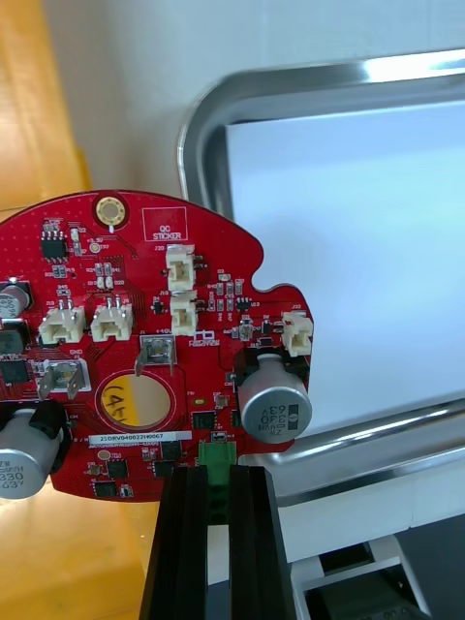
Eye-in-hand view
Give me the range from the camera to point (414, 282). (in m) Just the number.
Answer: 0.25
What distance is point (420, 463) from the camera at, in m? Just the number.
Answer: 0.27
If I'm looking through this camera, how far away is point (97, 153), in m? Just the number.
Answer: 0.20
